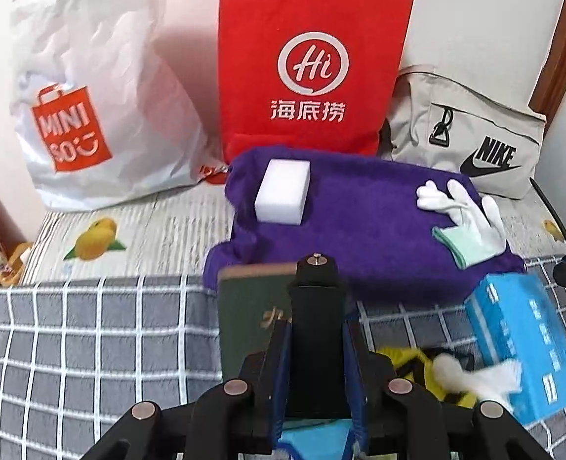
<question>Quick one: depth of the spot at pixel (212,216)?</question>
<answer>14.1 inches.</answer>
<question>I'd like to know which is nearer the camera: the spot at pixel (142,243) or the spot at pixel (510,32).</question>
<answer>The spot at pixel (142,243).</answer>
<question>the depth at the spot at pixel (468,346)?</question>
<answer>9.9 inches.</answer>
<question>Which is nearest the camera out of the spot at pixel (157,267) and the spot at pixel (94,403)?</question>
<answer>The spot at pixel (94,403).</answer>
<question>Estimate how far from the lens the spot at pixel (448,33) is.</question>
<answer>16.2 inches.</answer>
<question>Say how far the spot at pixel (142,243) is from the spot at pixel (94,403).</question>
<answer>7.2 inches.</answer>
<question>how far away is the spot at pixel (510,32) from the spot at pixel (468,346)</question>
<answer>24.6 inches.</answer>
